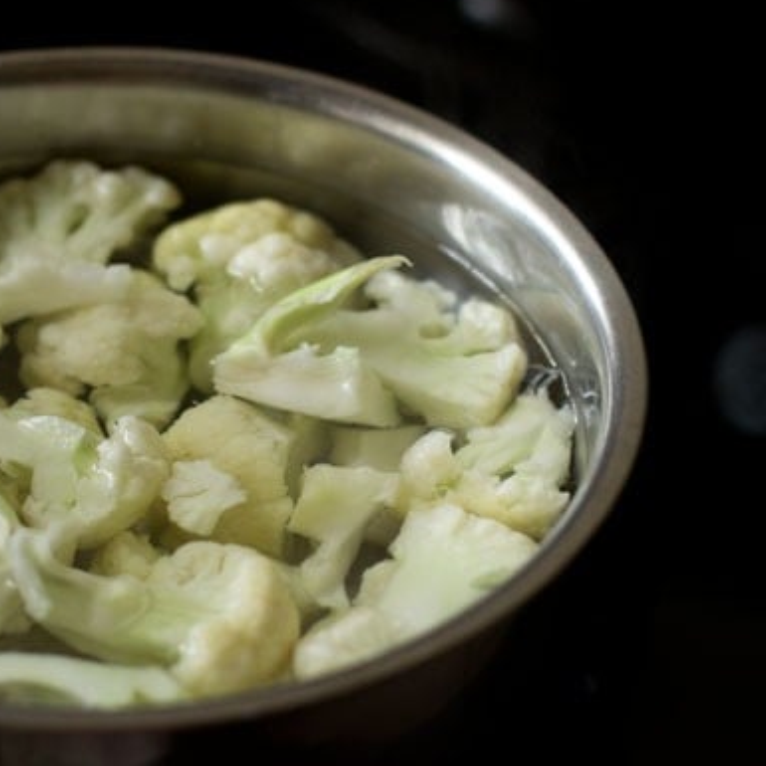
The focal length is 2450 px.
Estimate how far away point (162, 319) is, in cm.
51.2
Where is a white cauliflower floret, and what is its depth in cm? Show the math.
Pixel: (379, 353)
Opposite edges: (215, 357), (522, 357)
Span in the image = 522 - 215 = 307 px
Actual span ≈ 6.3 cm
Distance from the camera = focal length * actual span / span in the image = 2450 * 6.3 / 307 = 50.3 cm
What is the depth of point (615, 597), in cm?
52.8
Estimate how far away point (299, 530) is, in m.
0.47
